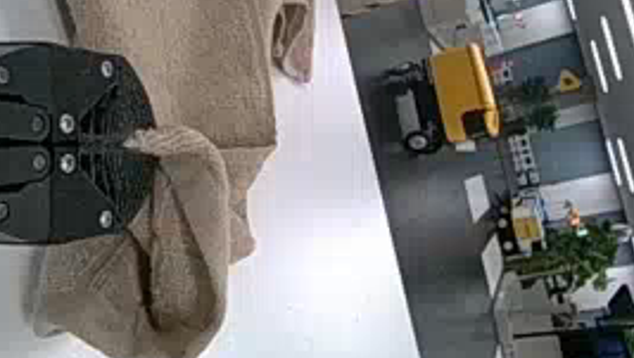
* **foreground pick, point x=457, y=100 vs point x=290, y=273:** Point x=290, y=273
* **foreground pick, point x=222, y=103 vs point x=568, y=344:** Point x=222, y=103
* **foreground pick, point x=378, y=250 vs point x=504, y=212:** Point x=378, y=250
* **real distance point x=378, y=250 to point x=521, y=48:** 1375cm
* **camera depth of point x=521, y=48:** 1287cm
